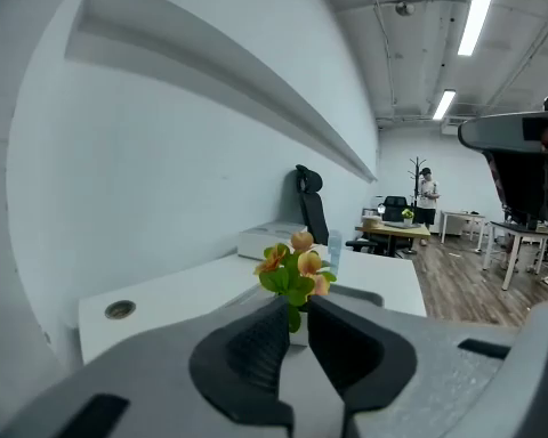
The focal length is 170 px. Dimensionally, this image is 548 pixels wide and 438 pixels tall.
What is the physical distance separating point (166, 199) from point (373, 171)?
433.1 centimetres

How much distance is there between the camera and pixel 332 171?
1.69 meters

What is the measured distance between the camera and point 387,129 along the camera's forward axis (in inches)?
163.66

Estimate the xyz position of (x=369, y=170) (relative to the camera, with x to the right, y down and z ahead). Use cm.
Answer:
(178.3, -91.7, 288.7)

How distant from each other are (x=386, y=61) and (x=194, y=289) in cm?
344.7

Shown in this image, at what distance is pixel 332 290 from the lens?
1.180 feet

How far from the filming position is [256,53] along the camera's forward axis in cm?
47.9

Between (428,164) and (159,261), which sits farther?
(428,164)

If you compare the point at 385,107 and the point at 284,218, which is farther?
the point at 385,107

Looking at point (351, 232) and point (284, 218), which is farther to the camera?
point (351, 232)

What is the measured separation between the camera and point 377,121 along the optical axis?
3.80m

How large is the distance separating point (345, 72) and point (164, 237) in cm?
207.4

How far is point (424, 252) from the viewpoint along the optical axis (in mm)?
2593

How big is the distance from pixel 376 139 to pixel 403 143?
1.23 m

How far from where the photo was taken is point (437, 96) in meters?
2.25

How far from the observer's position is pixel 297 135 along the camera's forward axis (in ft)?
3.49

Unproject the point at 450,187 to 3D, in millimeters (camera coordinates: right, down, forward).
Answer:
(4884, -847, 3362)
